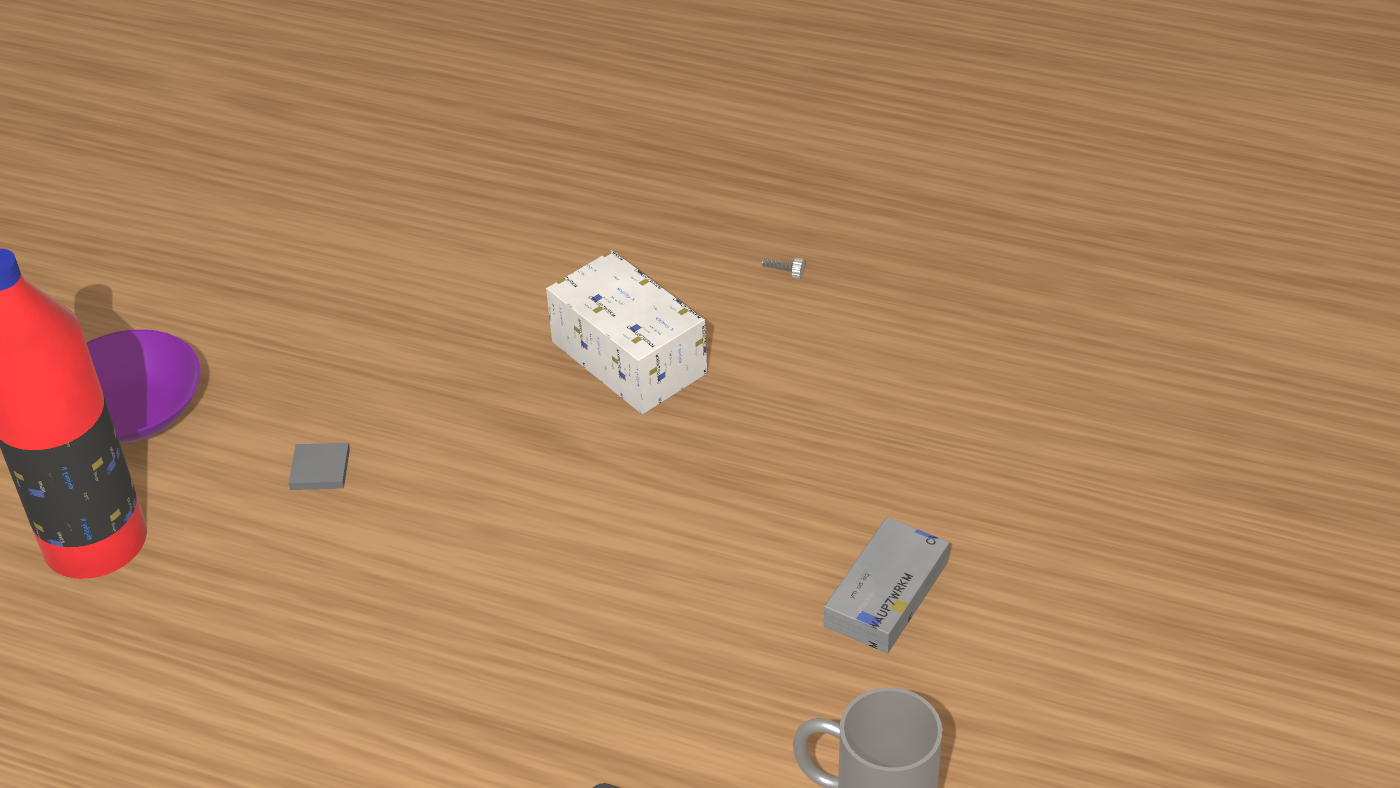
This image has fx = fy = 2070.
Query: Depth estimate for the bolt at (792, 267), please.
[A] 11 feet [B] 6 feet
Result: B
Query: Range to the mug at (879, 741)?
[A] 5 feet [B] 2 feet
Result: A
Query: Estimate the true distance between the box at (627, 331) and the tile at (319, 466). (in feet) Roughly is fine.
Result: 1 foot
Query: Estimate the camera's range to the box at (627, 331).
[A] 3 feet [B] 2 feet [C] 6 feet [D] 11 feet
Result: C
